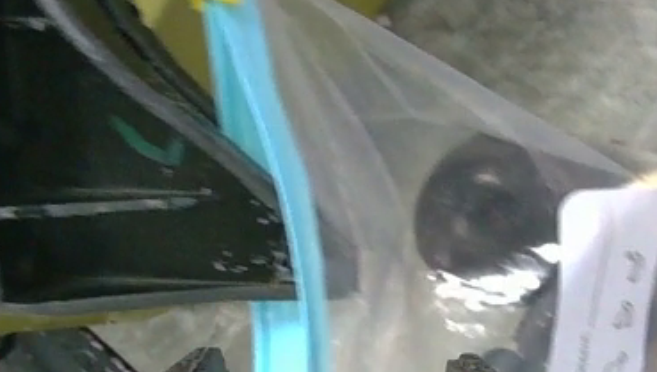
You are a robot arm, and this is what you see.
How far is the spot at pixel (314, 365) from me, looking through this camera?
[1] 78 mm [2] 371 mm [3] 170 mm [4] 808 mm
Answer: [3]
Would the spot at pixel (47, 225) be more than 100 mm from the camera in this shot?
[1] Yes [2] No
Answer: [1]
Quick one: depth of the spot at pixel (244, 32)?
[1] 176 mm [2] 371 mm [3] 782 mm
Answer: [1]
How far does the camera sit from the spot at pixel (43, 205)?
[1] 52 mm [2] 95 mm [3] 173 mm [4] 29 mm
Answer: [3]
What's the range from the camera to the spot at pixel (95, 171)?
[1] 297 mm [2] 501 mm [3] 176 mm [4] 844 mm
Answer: [3]
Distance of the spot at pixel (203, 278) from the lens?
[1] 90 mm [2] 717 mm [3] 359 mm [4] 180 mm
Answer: [4]
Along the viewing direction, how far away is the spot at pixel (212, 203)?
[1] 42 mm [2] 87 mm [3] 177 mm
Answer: [3]
